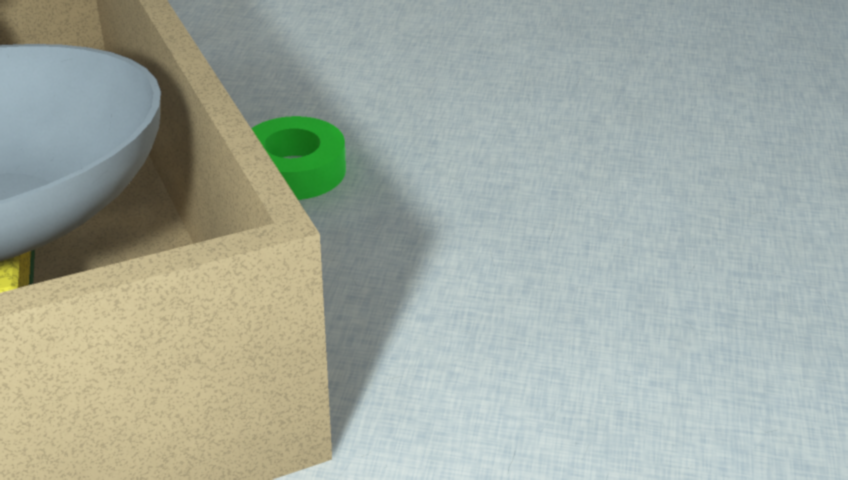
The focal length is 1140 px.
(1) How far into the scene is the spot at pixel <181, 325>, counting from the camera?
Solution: 41.0 cm.
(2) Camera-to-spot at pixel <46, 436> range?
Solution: 41.2 cm.
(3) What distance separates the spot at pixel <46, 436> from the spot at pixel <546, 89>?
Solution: 43.0 cm.
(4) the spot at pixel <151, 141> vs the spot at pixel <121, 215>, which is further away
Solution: The spot at pixel <121, 215>.
